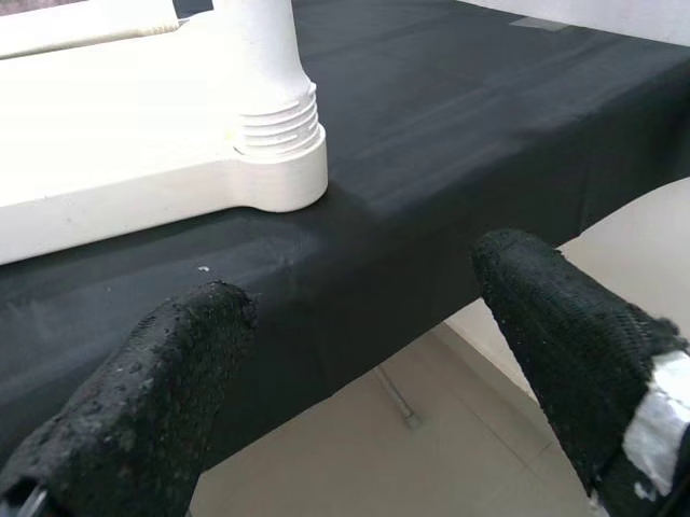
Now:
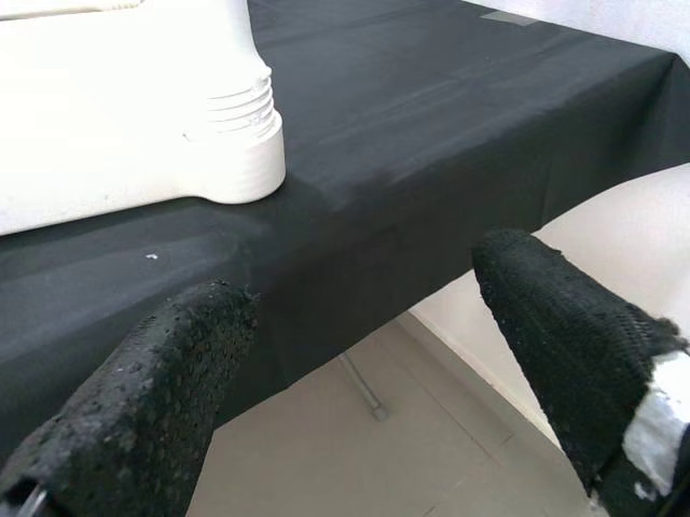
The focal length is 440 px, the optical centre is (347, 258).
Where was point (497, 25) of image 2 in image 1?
[527, 31]
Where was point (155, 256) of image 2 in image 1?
[207, 268]
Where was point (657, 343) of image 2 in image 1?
on the gripper
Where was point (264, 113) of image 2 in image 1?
[310, 127]
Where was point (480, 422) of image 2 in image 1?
[515, 431]
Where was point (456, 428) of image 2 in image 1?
[491, 437]
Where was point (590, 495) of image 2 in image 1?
on the gripper
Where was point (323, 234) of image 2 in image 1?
[365, 242]
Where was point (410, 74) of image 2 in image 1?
[442, 84]
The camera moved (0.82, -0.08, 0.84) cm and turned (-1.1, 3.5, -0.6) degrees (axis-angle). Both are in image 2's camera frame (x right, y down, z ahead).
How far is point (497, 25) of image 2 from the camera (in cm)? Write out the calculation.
In image 1: (527, 31)
Lens distortion: small
Without the rotation = (527, 31) rotated by (1.1, -3.5, 0.6) degrees = (500, 27)
Shift in x = 500 − 497 = 3 px, too small to triangulate
Estimated depth ≈ 49.5 cm
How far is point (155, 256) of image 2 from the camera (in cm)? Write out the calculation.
In image 1: (207, 268)
Lens distortion: small
Without the rotation = (207, 268) rotated by (1.1, -3.5, 0.6) degrees = (177, 258)
Shift in x = 177 − 155 = 22 px
Pixels from centre = 177 − 347 = -170 px
Depth = (focal length × move right − pixels from centre × move ahead) ÷ shift = (440 × 0.82 − (-170) × 0.84) ÷ 22 = (360.8 − (-142.8)) ÷ 22 = 503.6 ÷ 22 = 22.9 cm
